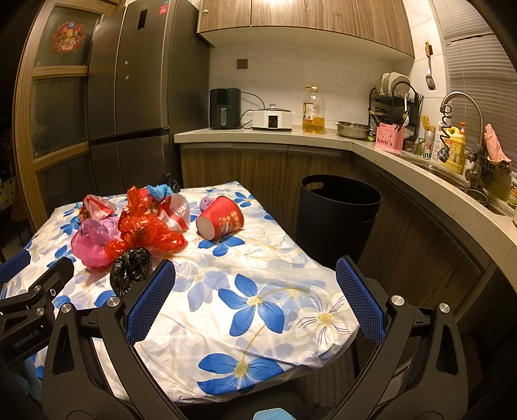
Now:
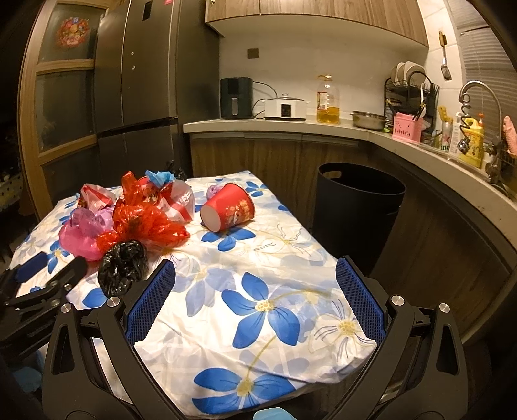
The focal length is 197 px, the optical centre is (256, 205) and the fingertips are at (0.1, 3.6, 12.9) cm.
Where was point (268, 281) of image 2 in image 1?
[257, 281]
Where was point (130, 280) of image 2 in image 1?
[137, 282]
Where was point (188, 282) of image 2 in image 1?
[188, 283]
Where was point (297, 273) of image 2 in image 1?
[281, 274]
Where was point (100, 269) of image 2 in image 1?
[112, 274]
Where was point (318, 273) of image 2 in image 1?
[299, 274]
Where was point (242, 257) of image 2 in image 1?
[234, 261]
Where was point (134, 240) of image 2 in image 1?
[141, 248]
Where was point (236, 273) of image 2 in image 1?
[229, 275]
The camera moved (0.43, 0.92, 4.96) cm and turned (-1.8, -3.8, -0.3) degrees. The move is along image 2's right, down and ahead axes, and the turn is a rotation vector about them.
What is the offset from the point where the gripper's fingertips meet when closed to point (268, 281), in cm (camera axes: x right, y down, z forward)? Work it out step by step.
Match in image 1: (257, 281)
Lens distortion: small
With the camera's turn undone = (257, 281) rotated by (1.8, 3.8, 0.3) degrees = (270, 274)
Disparity in y = 274 - 281 = -7 px, too small to triangulate
Estimated depth: about 24.7 cm
Right of the camera: about 1.7 cm
Down from the camera: about 10.1 cm
Offset = (right, down, depth) - fingertips = (1.7, 10.1, 24.7) - (0.1, 3.6, 12.9) = (1.6, 6.5, 11.8) cm
Between the fingers? no
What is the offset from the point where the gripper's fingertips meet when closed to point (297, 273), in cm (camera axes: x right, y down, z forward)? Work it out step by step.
Match in image 1: (281, 274)
Lens distortion: small
With the camera's turn undone = (281, 274) rotated by (1.8, 3.8, 0.3) degrees = (294, 268)
Disparity in y = 268 - 273 = -5 px, too small to triangulate
Estimated depth: about 24.9 cm
Right of the camera: about 5.5 cm
Down from the camera: about 9.2 cm
Offset = (right, down, depth) - fingertips = (5.5, 9.2, 24.9) - (0.1, 3.6, 12.9) = (5.4, 5.6, 12.0) cm
Between the fingers? no
